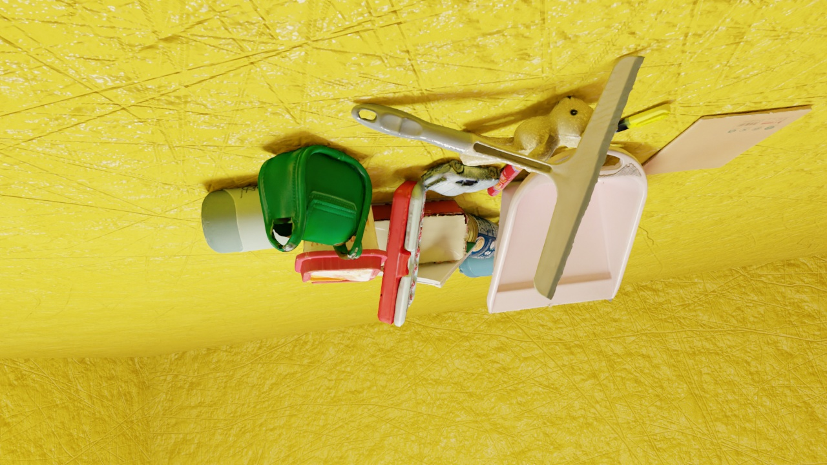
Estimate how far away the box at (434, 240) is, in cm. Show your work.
Opposite edges: (376, 236), (468, 230)
Physical size ~ 14.0 cm
Size in the image = sqrt((468 - 376)**2 + (236 - 230)**2) = 92 px
Focal length ~ 590 px
Distance = focal length * physical size / size in the image = 590 * 14.0 / 92 = 89.8 cm
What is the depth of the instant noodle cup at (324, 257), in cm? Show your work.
Opposite edges: (295, 271), (376, 232)
Physical size ~ 11.9 cm
Size in the image = sqrt((376 - 295)**2 + (271 - 232)**2) = 90 px
Distance = focal length * physical size / size in the image = 590 * 11.9 / 90 = 78.0 cm
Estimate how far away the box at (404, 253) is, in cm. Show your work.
Opposite edges: (411, 181), (393, 324)
Physical size ~ 20.1 cm
Size in the image = sqrt((411 - 393)**2 + (324 - 181)**2) = 144 px
Distance = focal length * physical size / size in the image = 590 * 20.1 / 144 = 82.4 cm
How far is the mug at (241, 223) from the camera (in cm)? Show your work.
Opposite edges: (201, 220), (263, 220)
Physical size ~ 8.1 cm
Size in the image = 263 - 201 = 62 px
Distance = focal length * physical size / size in the image = 590 * 8.1 / 62 = 77.1 cm
